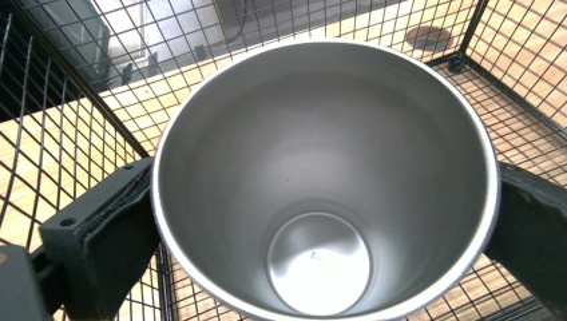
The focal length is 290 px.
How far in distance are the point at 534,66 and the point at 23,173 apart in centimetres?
50.7

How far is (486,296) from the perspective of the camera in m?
0.173

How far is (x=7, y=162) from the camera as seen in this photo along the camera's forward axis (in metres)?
0.292

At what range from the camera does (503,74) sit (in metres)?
0.276

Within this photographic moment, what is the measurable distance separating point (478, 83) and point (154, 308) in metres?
0.325

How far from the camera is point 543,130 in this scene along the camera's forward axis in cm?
23.3

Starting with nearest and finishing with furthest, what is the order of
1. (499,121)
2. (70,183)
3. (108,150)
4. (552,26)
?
1. (499,121)
2. (70,183)
3. (108,150)
4. (552,26)

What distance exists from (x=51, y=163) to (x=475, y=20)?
427 mm

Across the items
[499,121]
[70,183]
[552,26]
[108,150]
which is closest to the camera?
[499,121]

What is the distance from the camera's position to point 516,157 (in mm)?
223

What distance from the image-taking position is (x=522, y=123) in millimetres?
239

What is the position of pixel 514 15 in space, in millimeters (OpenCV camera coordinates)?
(263, -166, 329)

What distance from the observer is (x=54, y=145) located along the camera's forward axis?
0.298m

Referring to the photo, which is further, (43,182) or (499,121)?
(43,182)

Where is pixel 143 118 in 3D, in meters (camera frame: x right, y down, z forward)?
(-0.148, -0.045, 0.307)

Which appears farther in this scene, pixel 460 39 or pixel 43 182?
pixel 460 39

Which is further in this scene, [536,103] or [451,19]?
[451,19]

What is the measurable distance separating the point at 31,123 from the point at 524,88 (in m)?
0.508

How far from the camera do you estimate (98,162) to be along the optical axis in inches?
10.95

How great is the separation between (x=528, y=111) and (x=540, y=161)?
4.8 cm

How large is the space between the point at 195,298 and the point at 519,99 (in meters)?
0.302

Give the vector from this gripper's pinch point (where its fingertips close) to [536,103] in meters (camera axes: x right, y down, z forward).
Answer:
(0.212, -0.052, 0.141)

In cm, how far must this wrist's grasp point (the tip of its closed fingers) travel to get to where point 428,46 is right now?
28.2

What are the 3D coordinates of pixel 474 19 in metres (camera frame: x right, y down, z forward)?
(0.176, -0.131, 0.266)

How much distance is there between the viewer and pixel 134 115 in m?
0.311

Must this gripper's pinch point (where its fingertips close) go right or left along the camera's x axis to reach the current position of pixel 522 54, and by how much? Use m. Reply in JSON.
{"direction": "right", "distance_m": 0.230}
